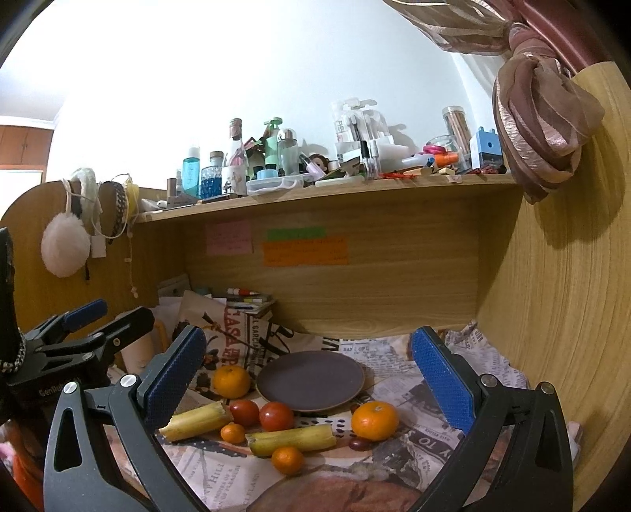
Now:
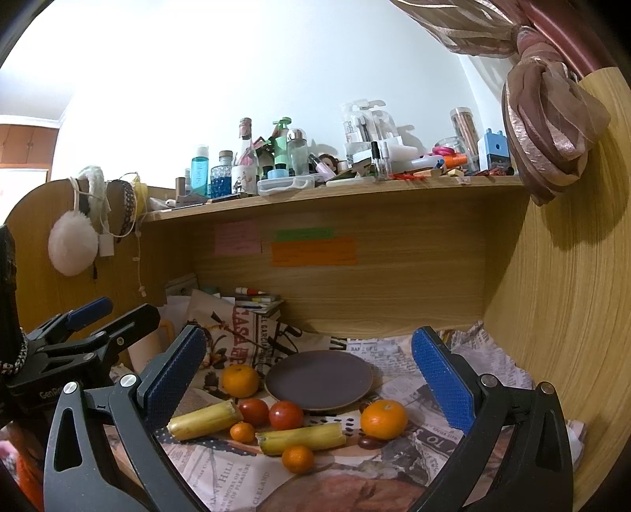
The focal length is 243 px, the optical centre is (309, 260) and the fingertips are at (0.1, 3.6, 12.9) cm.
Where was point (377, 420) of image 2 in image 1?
[367, 421]
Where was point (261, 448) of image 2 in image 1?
[251, 449]
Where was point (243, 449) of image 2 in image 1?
[233, 451]
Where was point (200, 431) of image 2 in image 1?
[191, 432]
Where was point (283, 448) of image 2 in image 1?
[272, 449]
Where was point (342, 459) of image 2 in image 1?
[332, 460]
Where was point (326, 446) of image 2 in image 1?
[316, 448]
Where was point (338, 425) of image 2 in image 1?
[328, 426]
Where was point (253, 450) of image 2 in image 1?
[244, 451]
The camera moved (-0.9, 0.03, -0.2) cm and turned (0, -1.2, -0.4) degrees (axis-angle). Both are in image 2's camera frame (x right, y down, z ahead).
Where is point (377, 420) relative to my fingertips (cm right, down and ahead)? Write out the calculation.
Match in image 1: (367, 421)
Lens distortion: too large to triangulate
Depth ≈ 25.1 cm
Right of the camera ≈ 8.6 cm
Down from the camera ≈ 20.4 cm
From the fingertips = (right, down, depth) - fingertips = (8.6, 20.4, 25.1) - (0.1, 3.6, 12.9) = (8.5, 16.8, 12.2) cm
Between the fingers? no
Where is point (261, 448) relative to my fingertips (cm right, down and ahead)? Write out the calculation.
Match in image 1: (251, 449)
Lens distortion: too large to triangulate
Depth ≈ 22.5 cm
Right of the camera ≈ -5.8 cm
Down from the camera ≈ 22.7 cm
From the fingertips = (right, down, depth) - fingertips = (-5.8, 22.7, 22.5) - (0.1, 3.6, 12.9) = (-5.9, 19.1, 9.6) cm
Between the fingers? no
